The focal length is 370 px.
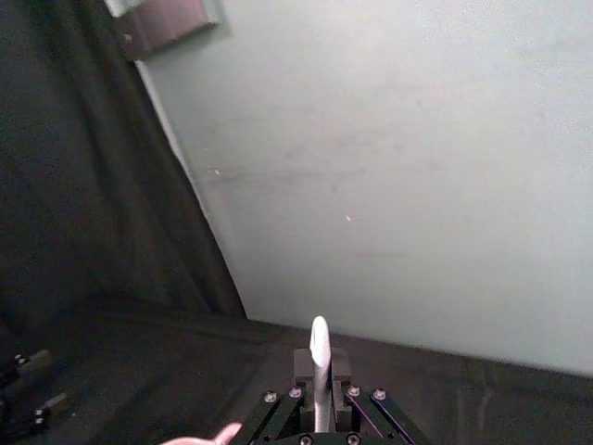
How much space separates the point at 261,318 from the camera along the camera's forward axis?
1115mm

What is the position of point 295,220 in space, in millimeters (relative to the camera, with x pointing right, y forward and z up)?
(-2, 865, 7)

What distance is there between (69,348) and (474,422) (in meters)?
0.705

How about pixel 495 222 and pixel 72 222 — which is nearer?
pixel 495 222

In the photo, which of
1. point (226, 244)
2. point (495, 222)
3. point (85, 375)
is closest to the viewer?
point (85, 375)

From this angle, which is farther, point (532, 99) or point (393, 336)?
point (393, 336)

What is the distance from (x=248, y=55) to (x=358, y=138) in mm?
274

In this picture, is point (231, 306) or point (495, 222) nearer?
point (495, 222)

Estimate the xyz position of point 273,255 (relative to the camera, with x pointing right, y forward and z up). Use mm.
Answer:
(-58, 957, -84)

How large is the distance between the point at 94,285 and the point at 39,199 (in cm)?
24.1

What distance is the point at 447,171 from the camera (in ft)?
2.113

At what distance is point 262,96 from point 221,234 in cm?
42.0

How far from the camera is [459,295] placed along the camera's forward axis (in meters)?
0.751

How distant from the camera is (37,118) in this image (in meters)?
0.770

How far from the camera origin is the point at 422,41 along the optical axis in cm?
56.8

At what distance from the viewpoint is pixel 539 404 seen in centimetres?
35.2

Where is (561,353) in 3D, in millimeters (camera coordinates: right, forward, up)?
(517, 705, -255)

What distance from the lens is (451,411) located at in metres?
0.372

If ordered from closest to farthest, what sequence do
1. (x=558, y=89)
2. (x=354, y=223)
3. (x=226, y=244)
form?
(x=558, y=89) → (x=354, y=223) → (x=226, y=244)

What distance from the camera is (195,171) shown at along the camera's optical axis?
953 mm

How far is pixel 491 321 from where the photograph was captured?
0.743 metres

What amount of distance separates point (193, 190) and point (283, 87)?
39.0 cm

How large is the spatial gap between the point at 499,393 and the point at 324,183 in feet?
1.653
